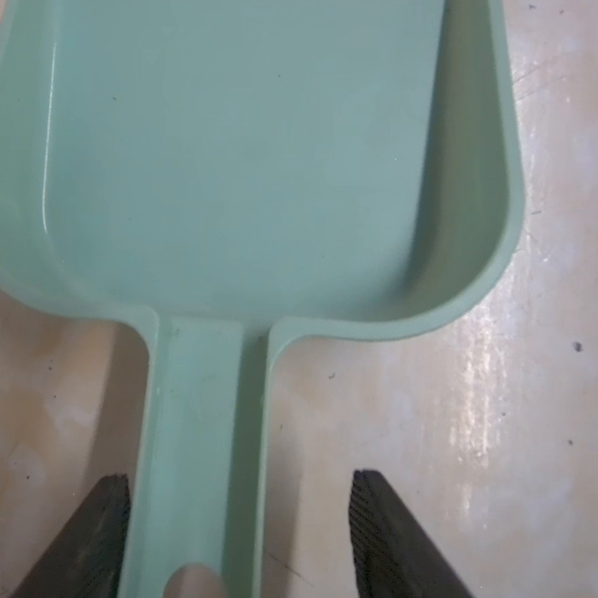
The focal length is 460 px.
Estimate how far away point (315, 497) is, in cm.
12.3
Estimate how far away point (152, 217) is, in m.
0.139
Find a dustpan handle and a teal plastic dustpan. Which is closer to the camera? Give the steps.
Dustpan handle: at (198, 498), depth ~ 9.3 cm
Teal plastic dustpan: at (239, 163), depth ~ 14.0 cm
Comparison: 9.3 < 14.0
Closer: dustpan handle
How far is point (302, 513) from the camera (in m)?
0.123
